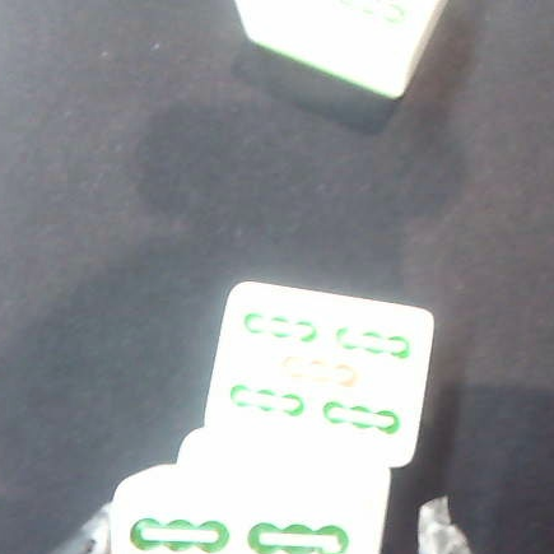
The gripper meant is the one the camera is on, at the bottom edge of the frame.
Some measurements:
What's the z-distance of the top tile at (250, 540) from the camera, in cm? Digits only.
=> 9.6
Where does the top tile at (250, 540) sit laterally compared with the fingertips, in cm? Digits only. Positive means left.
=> +0.3
